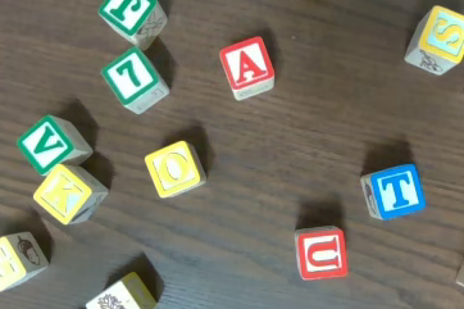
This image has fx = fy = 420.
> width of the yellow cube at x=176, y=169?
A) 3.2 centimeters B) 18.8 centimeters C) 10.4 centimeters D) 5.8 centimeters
A) 3.2 centimeters
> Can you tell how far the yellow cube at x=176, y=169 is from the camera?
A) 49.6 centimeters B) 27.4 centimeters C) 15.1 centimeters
B) 27.4 centimeters
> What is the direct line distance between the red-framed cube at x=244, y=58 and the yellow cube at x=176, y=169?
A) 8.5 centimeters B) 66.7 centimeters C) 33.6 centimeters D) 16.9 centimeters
A) 8.5 centimeters
